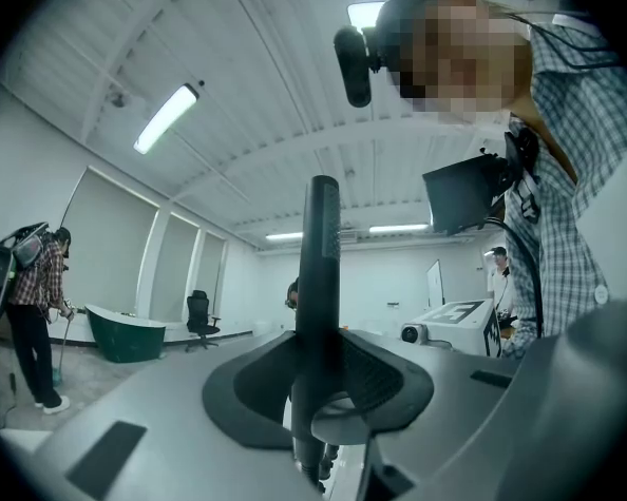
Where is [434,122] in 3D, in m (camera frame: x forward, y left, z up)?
(1.282, -1.408, 1.481)

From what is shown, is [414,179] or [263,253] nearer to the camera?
[414,179]

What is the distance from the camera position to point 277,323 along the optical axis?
15.430ft

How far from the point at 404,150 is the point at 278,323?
207.38 inches

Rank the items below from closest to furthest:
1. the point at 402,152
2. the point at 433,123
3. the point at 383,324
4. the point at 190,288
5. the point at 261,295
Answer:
the point at 433,123, the point at 402,152, the point at 190,288, the point at 383,324, the point at 261,295

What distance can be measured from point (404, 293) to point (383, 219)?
2.14 meters

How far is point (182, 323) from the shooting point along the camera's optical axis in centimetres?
265.5

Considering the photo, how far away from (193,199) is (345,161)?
10.462 feet

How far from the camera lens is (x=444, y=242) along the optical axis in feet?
12.33

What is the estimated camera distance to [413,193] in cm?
271.5

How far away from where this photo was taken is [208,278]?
350.4cm

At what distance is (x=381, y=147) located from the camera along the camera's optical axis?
1885 mm

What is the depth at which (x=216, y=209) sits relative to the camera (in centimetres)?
332.8

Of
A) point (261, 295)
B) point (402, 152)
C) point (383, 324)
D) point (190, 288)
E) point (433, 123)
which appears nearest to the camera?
point (433, 123)

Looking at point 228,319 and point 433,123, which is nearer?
point 433,123

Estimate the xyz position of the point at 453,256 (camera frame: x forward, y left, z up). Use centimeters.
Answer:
(375.4, -403.9, -18.5)

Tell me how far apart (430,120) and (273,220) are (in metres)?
3.51

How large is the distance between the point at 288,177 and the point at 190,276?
119.05 inches

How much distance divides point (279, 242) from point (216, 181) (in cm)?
304.5

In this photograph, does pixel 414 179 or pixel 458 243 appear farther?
pixel 458 243

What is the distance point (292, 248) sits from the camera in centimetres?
488.6

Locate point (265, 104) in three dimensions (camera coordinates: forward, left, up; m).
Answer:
(1.370, 0.531, 1.637)

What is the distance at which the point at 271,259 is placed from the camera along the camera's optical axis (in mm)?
5324
